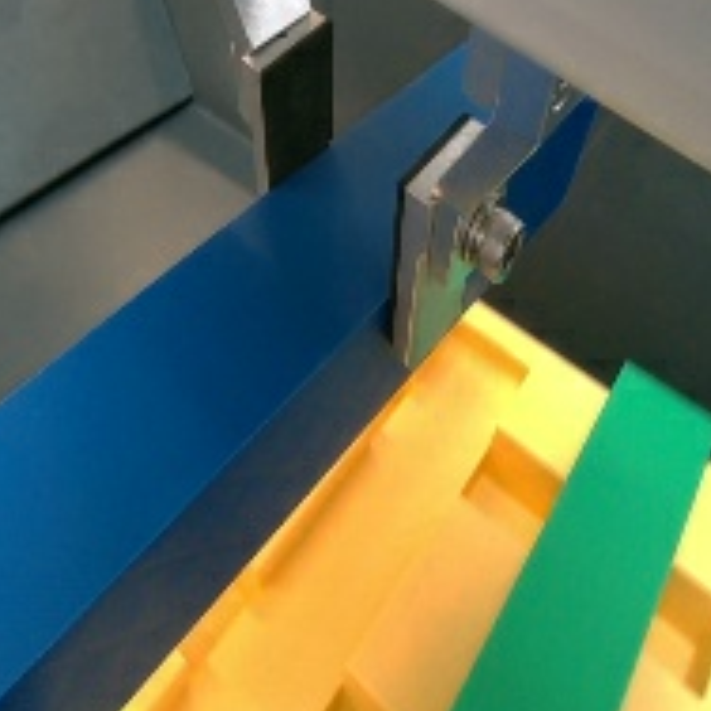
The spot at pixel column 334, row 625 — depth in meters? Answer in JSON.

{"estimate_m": 0.207}

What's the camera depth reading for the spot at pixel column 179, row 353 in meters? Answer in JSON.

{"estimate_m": 0.113}

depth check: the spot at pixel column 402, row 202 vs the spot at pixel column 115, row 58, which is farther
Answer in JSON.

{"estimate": "spot at pixel column 115, row 58"}

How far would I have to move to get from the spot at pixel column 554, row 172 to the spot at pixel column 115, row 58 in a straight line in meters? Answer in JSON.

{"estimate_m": 0.370}

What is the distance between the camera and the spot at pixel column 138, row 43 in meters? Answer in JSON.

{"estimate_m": 0.447}

